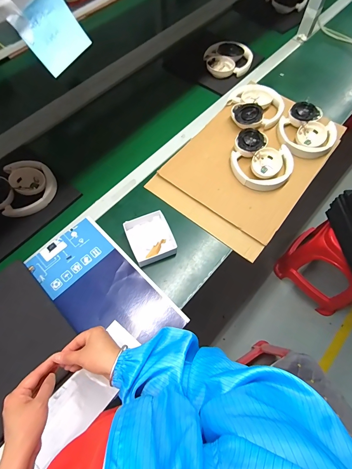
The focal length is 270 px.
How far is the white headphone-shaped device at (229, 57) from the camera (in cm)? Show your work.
Edges: (203, 58), (253, 58)
True size ≈ 17.0 cm
Size in pixels = 253 - 203 = 50 px
Distance = focal length × true size / size in pixels = 270 × 17.0 / 50 = 91.8 cm
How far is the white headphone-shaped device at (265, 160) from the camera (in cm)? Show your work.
Edges: (229, 160), (293, 160)
True size ≈ 16.9 cm
Size in pixels = 293 - 229 = 64 px
Distance = focal length × true size / size in pixels = 270 × 16.9 / 64 = 71.3 cm
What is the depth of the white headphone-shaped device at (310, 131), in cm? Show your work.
Edges: (289, 109), (330, 150)
True size ≈ 16.5 cm
Size in pixels = √((330 - 289)² + (150 - 109)²) = 58 px
Distance = focal length × true size / size in pixels = 270 × 16.5 / 58 = 76.8 cm
